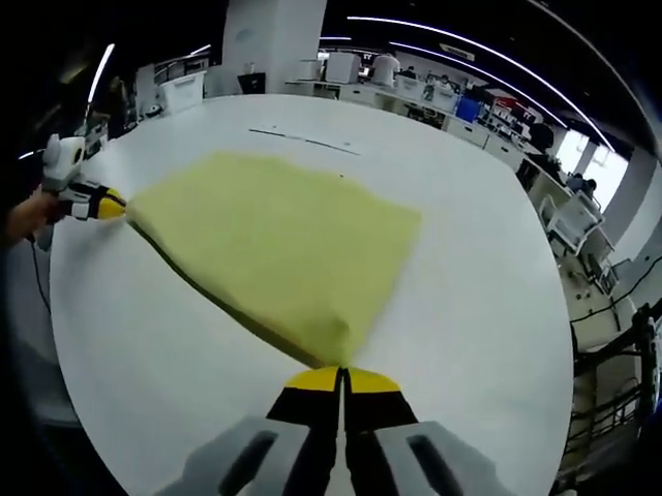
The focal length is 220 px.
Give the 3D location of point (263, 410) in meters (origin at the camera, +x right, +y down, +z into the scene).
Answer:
(-0.049, 0.093, 0.112)

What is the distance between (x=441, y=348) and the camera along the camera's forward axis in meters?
0.155

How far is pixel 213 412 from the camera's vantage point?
0.103 m

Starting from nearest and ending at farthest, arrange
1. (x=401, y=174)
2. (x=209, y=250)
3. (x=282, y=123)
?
(x=209, y=250) < (x=401, y=174) < (x=282, y=123)

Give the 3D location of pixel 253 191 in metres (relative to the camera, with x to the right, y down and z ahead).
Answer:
(-0.106, -0.092, 0.246)

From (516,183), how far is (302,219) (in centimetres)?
71.2

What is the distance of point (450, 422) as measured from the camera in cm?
11.6

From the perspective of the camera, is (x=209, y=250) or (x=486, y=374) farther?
(x=209, y=250)

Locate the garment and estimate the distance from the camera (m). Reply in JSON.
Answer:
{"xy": [279, 243], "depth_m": 0.191}

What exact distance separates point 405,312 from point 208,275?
6.79 inches

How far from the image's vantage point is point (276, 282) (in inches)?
6.51

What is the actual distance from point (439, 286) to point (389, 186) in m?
0.174

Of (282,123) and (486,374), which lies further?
(282,123)

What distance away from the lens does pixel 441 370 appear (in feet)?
0.468

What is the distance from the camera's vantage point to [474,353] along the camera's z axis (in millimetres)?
153

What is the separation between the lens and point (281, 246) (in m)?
0.189

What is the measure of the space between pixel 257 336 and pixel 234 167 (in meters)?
0.264

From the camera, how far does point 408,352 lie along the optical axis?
0.151m
